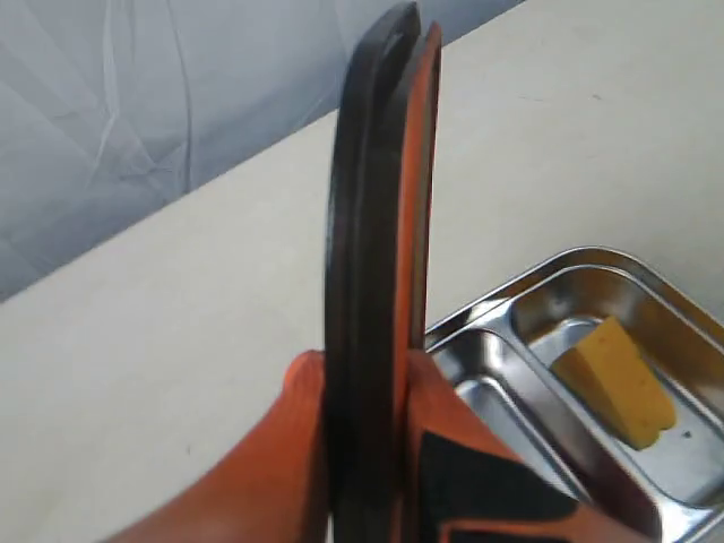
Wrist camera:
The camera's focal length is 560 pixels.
> Work out how far the spot at pixel <48, 110> is from the camera's viewpoint. Round it. Answer in a sentence.
The spot at pixel <48, 110> sits 49 centimetres from the camera.
> Would you say the spot at pixel <171, 299> is behind the spot at pixel <460, 315>, depth-wise, from the camera's view? (Y/N)
Y
> What distance is the spot at pixel <716, 377> from the camera at? Round it. Answer in a sentence.
Seen from the camera, the spot at pixel <716, 377> lies at a depth of 31 centimetres.
> What distance is the spot at pixel <109, 91> from the camera at? Round it. Answer in a sentence.
The spot at pixel <109, 91> sits 51 centimetres from the camera.
> Measure how far the spot at pixel <48, 110> and the spot at pixel <109, 91> are from each other. Round it. Answer in a sentence.
The spot at pixel <48, 110> and the spot at pixel <109, 91> are 5 centimetres apart.
> How much extra depth does the spot at pixel <565, 188> have over the spot at pixel <385, 177>? Round it. Answer in a sentence.
The range offset of the spot at pixel <565, 188> beyond the spot at pixel <385, 177> is 38 centimetres.
> Measure the spot at pixel <171, 299> to the spot at pixel <385, 177>, straight line. Round it. Answer in a sentence.
The spot at pixel <385, 177> lies at a distance from the spot at pixel <171, 299> of about 41 centimetres.
